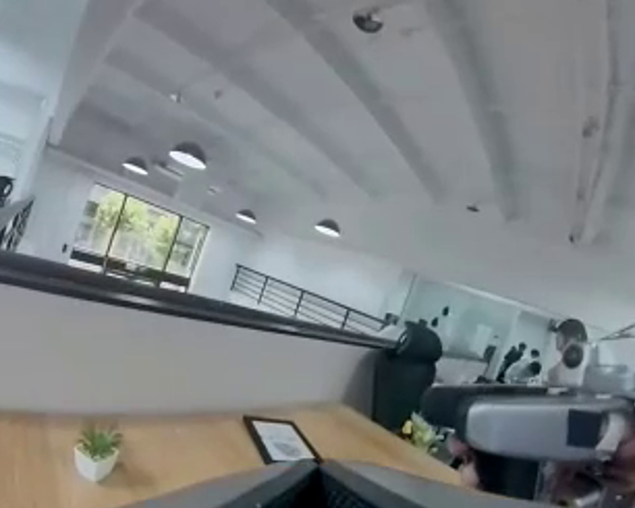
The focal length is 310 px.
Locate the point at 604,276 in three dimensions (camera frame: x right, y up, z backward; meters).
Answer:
(4.813, -0.186, -4.176)

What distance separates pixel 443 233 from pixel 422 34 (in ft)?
13.203

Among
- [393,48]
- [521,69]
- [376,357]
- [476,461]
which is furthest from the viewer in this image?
[393,48]

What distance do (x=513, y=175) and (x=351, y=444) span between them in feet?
16.078

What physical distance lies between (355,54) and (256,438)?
398.1cm

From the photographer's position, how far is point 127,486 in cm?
36.0

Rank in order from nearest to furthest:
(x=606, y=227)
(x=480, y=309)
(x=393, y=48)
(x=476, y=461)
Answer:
(x=476, y=461) → (x=393, y=48) → (x=606, y=227) → (x=480, y=309)

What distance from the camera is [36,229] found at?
5150 mm

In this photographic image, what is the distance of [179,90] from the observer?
194.10 inches

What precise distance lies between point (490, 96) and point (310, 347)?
3.530 metres

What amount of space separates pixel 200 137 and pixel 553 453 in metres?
7.107

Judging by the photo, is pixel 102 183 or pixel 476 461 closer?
pixel 476 461

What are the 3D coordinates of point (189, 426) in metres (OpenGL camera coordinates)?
(-0.296, -0.385, -0.614)

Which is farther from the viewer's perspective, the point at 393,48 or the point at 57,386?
the point at 393,48

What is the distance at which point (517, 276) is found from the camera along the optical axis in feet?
17.079

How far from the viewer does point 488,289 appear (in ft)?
17.740

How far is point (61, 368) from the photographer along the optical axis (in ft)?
1.508

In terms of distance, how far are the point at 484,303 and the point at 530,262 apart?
1.158 metres

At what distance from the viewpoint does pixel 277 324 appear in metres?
0.879

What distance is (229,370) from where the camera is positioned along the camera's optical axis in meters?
0.753

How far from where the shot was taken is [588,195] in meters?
3.215

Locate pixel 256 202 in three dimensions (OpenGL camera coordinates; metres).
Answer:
(-1.330, 1.151, -6.846)

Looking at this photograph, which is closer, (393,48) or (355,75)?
(393,48)
